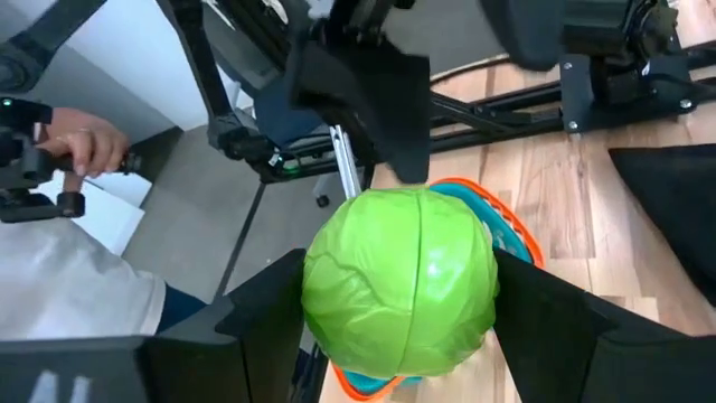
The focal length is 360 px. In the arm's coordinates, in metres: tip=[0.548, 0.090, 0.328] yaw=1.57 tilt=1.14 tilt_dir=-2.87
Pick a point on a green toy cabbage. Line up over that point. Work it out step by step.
Green toy cabbage: pixel (402, 281)
Where the gripper would land: (399, 263)
Error right in the picture ≈ 0.009 m
Error up in the picture ≈ -0.017 m
Picture right, in the arm's axes = (cos(yaw), sin(yaw)) = (cos(1.57), sin(1.57)) = (0.001, 1.000)
Picture up, in the arm's axes = (-sin(yaw), cos(yaw)) = (-1.000, 0.001)
Move = error right * picture right + error up * picture up = 0.009 * (0.001, 1.000) + (-0.017) * (-1.000, 0.001) = (0.017, 0.009) m
Target = tip + move = (0.548, 0.090) + (0.017, 0.009) = (0.565, 0.099) m
Distance to move = sqrt(0.017^2 + 0.009^2) = 0.019 m
Lined up before moving (within 0.02 m)? 0.019 < 0.02, so yes
